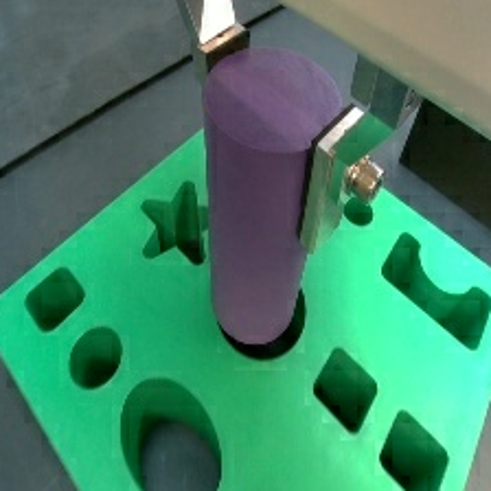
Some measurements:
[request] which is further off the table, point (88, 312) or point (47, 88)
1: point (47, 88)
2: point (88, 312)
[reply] 2
